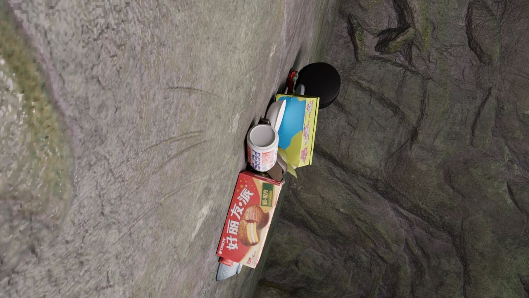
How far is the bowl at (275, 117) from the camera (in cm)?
112.2
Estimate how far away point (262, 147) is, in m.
0.937
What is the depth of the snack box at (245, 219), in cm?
101.5
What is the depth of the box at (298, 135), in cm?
120.1
